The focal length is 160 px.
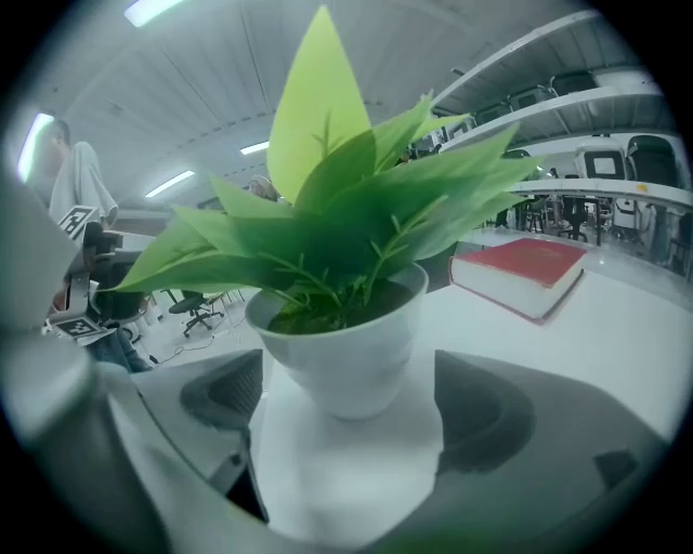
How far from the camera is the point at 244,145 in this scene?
7.330ft

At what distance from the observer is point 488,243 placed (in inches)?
35.45

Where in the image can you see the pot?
(340,357)

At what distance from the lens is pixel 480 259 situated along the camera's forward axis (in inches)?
8.18

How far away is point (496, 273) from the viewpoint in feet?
0.550

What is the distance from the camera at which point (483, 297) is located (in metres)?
0.196

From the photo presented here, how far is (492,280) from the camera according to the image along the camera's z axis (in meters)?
0.177

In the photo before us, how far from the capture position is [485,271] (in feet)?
0.609

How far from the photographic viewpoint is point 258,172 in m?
3.394
